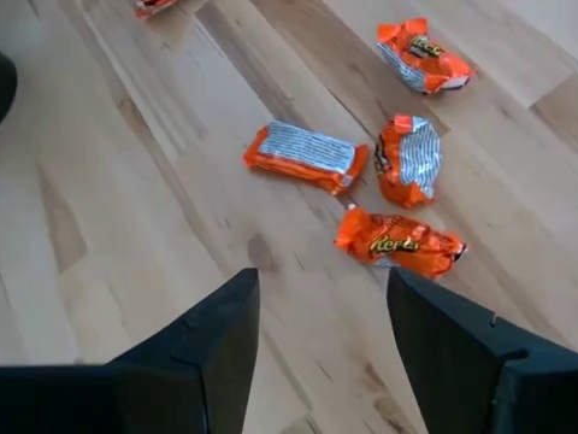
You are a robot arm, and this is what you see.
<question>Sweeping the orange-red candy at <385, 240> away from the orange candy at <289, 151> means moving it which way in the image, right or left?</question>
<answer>Right.</answer>
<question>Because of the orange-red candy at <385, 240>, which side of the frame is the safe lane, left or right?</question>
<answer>Left.</answer>
